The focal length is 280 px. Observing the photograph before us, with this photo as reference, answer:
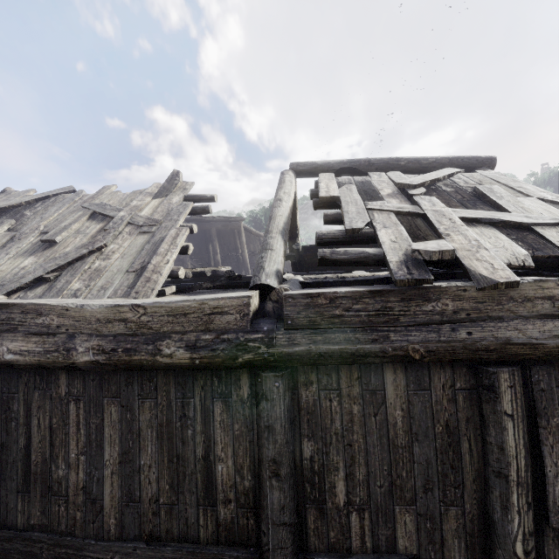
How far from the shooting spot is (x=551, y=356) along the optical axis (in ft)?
9.13

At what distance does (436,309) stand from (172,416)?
10.7 feet

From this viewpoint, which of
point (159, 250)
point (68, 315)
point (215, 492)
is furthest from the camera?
point (159, 250)

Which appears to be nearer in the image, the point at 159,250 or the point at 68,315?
the point at 68,315

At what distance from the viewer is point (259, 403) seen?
3.16 m

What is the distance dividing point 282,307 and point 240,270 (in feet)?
69.7

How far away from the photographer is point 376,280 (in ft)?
16.9

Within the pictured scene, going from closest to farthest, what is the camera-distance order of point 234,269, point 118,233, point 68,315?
point 68,315 → point 118,233 → point 234,269

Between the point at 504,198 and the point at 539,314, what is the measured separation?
101 inches

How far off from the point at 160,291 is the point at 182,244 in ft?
4.14

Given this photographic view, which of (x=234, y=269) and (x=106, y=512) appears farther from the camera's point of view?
(x=234, y=269)

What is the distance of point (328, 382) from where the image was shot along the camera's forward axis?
123 inches

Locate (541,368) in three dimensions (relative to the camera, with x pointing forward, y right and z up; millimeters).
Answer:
(2840, 2658, -901)

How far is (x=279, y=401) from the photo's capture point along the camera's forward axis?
3078 millimetres

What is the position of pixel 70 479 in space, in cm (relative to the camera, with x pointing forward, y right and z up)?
(350, -262, -251)

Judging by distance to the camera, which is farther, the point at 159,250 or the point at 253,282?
the point at 159,250

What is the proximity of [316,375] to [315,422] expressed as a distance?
52 centimetres

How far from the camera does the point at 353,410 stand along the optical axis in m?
3.08

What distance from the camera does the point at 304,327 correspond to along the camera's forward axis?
315 centimetres

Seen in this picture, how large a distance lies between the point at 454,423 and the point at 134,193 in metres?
8.25

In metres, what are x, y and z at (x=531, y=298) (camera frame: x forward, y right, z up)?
(2.86, 2.57, -0.19)

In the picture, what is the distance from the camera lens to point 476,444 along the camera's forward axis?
9.60 ft

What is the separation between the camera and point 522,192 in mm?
4953
